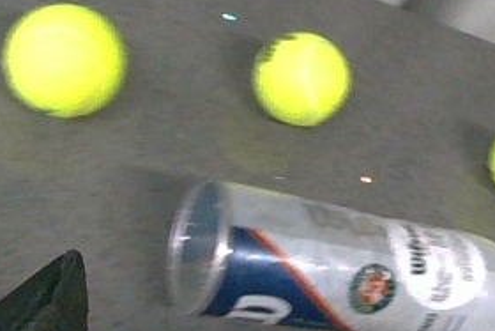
1. For the ball at pixel (62,53) to come late in a sideways sweep across the picture, which side should the sweep start on, right or left?
right
2. Assuming grippers parked at each side edge of the image and the closer one picks things up, will the right gripper pick up the ball at pixel (62,53)?
no
